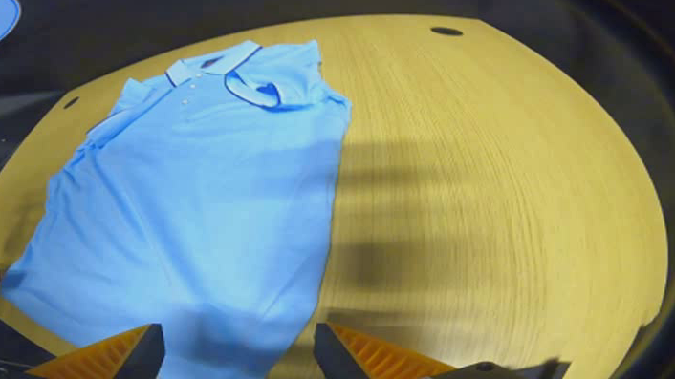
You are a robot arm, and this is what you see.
more distant of pixel (46, 334) / pixel (89, 376) ... Pixel (46, 334).
range to pixel (445, 257) ... 219 millimetres.
pixel (345, 67)–pixel (413, 222) distance ... 271 millimetres.
pixel (413, 222) depth (from camera) ... 240 millimetres.
